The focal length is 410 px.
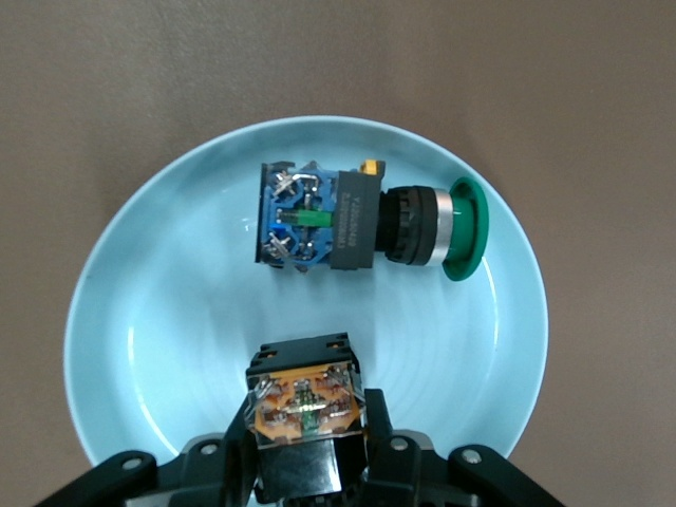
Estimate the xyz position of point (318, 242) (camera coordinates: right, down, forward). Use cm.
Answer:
(-0.8, -0.5, 13.8)

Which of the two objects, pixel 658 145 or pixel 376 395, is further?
pixel 658 145

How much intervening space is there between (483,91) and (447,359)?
11.5cm

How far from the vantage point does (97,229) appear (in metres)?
0.154

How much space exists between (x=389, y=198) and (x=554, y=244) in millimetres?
90

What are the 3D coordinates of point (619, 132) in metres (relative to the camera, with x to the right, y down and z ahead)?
(0.123, -0.055, 0.179)

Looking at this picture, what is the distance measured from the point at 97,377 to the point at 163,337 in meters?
0.026

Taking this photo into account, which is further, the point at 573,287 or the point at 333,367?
the point at 573,287

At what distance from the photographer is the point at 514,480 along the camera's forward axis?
0.322 feet

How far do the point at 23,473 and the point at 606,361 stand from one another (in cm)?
26.5

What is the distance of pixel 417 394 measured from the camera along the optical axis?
184 mm

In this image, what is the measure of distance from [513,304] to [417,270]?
44mm

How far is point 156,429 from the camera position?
16.7 cm

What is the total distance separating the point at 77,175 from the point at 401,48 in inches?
5.18

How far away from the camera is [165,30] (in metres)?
0.145

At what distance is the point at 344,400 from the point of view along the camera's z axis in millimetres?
125

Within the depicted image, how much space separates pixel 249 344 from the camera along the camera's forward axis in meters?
0.168

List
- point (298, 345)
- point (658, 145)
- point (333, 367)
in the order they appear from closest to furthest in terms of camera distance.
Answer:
point (333, 367), point (298, 345), point (658, 145)

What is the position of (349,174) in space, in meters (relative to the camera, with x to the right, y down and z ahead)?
(0.003, -0.028, 0.135)

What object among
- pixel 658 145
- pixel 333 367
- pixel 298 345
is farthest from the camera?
pixel 658 145

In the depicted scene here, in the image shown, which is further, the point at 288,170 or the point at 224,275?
the point at 224,275

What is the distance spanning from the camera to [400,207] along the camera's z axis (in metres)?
0.142

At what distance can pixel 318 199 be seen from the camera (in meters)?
0.137
